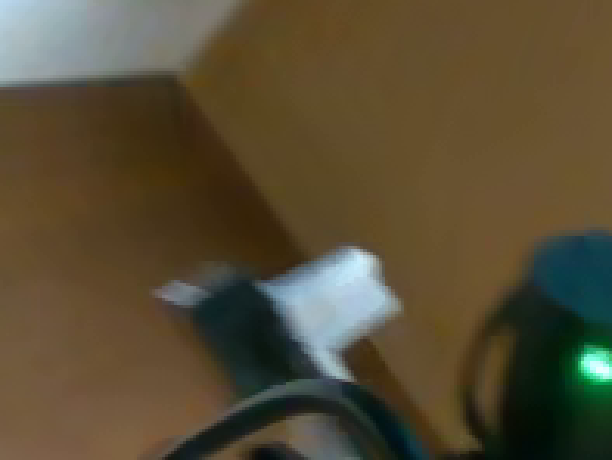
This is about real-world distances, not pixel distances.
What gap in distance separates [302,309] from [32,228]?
0.685 m

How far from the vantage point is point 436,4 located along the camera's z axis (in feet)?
3.332

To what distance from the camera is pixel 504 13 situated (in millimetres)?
975

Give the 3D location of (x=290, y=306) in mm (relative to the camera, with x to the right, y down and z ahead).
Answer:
(-3, 21, 288)

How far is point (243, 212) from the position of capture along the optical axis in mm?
1138

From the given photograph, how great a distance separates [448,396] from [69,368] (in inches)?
16.76

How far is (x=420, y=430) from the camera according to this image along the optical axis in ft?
3.614

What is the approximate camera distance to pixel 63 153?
1.017 m

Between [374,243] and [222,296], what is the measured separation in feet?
2.754

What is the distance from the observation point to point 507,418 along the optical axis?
11.99 inches

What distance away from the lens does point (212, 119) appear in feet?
3.967

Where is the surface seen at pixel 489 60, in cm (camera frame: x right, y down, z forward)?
(18.4, -16.9, 99.6)

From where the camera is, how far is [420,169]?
3.498 feet

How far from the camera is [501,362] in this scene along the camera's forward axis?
1.001 ft

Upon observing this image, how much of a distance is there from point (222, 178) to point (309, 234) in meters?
0.115

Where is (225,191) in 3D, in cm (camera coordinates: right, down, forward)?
(-8.3, -4.2, 114.2)

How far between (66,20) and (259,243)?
30.0cm

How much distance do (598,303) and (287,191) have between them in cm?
90.3
